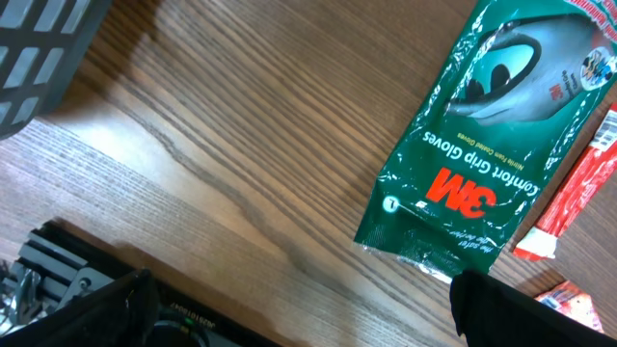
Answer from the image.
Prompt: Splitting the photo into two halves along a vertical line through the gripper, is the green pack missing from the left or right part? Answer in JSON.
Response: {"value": "left"}

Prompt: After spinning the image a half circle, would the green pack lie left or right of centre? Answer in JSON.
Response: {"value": "left"}

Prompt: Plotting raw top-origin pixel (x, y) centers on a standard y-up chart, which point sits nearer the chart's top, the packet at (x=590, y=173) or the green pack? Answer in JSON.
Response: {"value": "the packet"}

